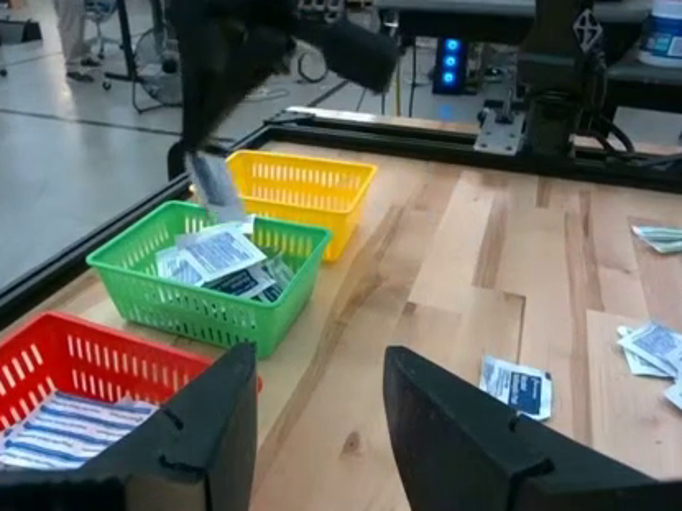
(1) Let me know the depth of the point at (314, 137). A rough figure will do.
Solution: 30 in
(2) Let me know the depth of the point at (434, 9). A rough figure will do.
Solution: 42 in
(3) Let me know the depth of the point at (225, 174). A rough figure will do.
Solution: 14 in
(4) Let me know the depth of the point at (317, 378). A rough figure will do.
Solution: 14 in
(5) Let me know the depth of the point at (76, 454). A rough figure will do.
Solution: 10 in
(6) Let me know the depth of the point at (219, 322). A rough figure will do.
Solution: 14 in
